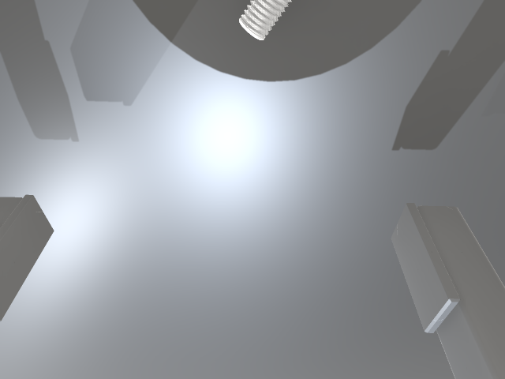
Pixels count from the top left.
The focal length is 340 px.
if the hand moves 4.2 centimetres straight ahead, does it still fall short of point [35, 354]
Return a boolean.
False
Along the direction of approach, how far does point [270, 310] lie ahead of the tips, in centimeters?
~2.3 centimetres.
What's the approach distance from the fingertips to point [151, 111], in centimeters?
~2.7 centimetres.
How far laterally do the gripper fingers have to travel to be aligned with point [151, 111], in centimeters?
2.3 centimetres left.
